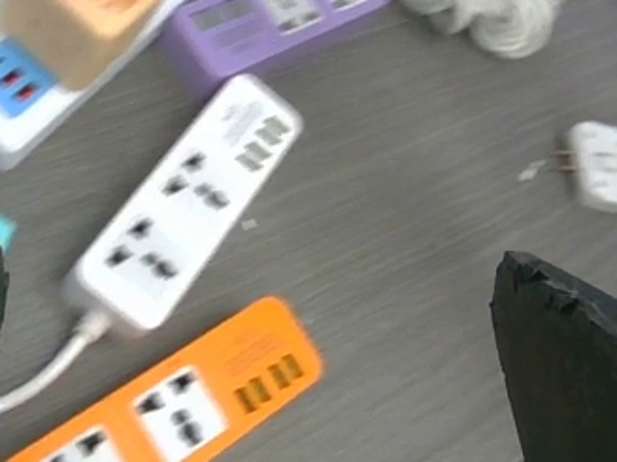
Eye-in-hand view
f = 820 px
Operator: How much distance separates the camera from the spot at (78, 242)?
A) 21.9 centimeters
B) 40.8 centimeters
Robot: B) 40.8 centimeters
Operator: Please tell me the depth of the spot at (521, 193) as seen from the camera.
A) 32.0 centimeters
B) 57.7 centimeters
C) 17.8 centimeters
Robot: B) 57.7 centimeters
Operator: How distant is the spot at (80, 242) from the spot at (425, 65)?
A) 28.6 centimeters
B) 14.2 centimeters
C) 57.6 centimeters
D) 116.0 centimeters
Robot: A) 28.6 centimeters
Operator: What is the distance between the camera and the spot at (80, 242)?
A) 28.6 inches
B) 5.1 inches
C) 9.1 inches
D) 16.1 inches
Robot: D) 16.1 inches
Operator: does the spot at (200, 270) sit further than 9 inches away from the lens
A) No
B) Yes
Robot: B) Yes
